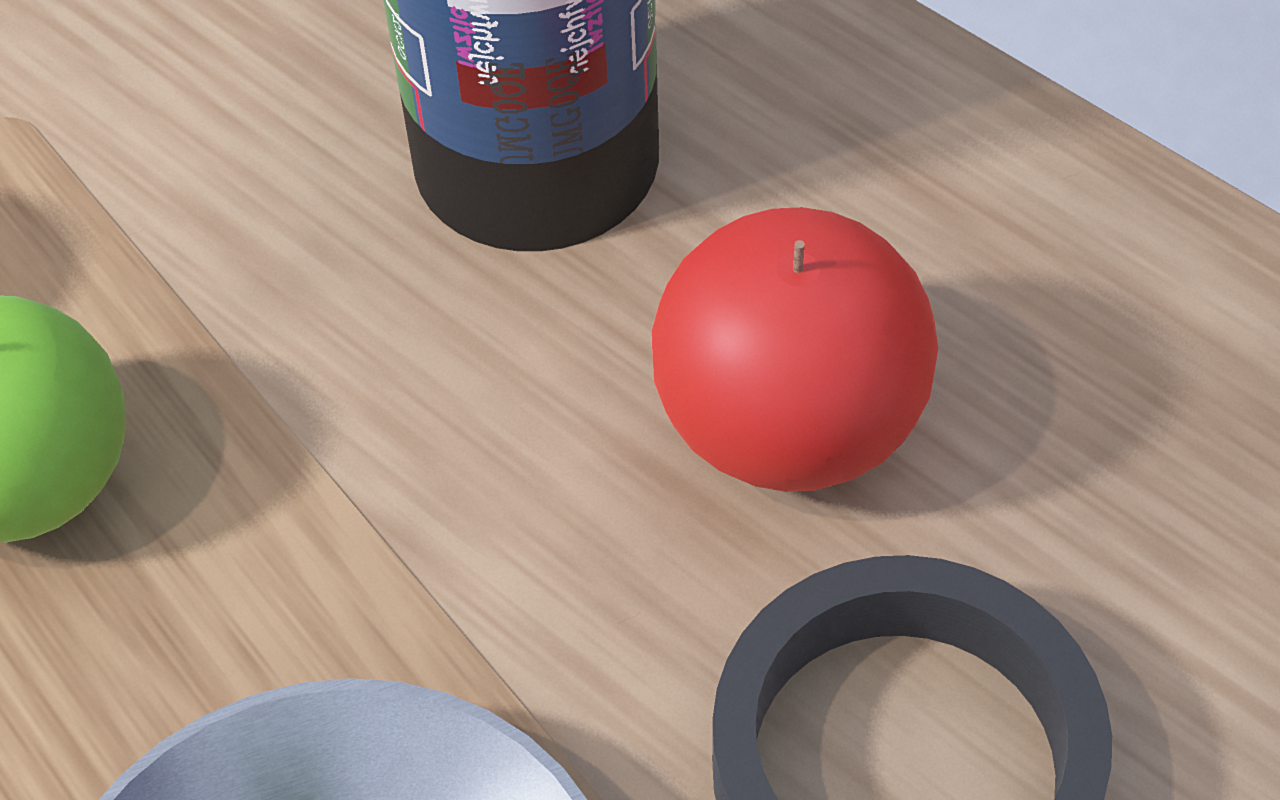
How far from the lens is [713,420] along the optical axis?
1.818ft

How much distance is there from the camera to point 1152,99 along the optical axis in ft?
6.036

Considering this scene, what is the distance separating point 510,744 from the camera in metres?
0.528

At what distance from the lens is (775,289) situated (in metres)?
0.547

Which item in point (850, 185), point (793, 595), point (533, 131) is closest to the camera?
point (793, 595)

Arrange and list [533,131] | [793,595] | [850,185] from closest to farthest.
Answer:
1. [793,595]
2. [533,131]
3. [850,185]

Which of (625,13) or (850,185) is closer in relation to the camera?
(625,13)

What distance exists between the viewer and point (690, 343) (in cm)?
55.3

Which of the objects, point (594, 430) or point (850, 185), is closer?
point (594, 430)

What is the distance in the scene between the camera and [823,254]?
553 mm

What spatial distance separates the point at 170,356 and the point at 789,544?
188 mm

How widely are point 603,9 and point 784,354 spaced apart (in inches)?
4.24

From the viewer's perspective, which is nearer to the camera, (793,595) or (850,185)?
(793,595)

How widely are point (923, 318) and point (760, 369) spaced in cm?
4.8

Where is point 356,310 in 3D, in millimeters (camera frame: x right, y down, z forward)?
(-83, -26, 634)

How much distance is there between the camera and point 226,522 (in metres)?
0.593

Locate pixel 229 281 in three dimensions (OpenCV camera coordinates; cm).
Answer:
(-12.2, -3.5, 64.1)

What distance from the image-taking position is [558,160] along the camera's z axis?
612mm

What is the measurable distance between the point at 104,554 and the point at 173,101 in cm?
16.5

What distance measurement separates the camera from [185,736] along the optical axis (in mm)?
530

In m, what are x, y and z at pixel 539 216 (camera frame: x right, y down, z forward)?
(-0.029, -0.054, 0.631)

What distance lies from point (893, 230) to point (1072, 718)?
0.177m

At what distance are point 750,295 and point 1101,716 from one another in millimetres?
135
